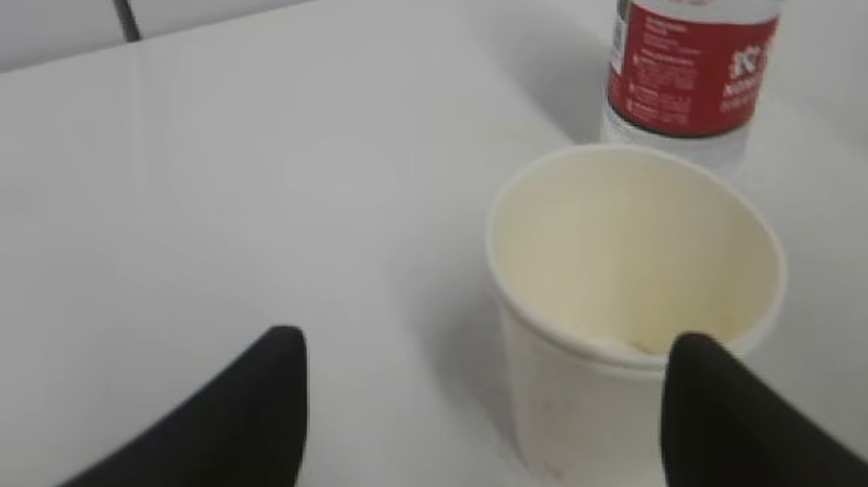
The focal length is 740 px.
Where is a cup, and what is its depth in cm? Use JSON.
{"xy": [637, 284], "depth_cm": 22.9}
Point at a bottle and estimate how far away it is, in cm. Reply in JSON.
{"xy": [698, 45], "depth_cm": 27.0}
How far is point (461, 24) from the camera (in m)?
0.446
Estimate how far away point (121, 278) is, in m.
0.286
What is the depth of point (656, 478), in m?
0.202
